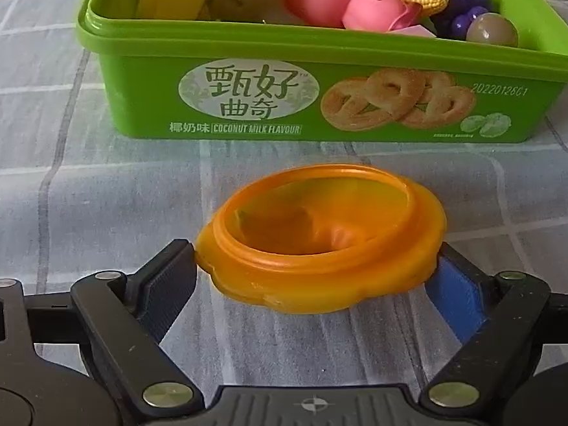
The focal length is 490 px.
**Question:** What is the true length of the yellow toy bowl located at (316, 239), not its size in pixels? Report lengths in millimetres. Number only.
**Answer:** 71

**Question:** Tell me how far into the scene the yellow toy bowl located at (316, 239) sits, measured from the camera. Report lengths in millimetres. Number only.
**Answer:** 145

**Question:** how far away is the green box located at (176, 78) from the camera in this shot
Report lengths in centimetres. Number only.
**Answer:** 19.4

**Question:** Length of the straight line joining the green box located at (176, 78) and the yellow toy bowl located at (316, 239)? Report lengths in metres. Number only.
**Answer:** 0.094

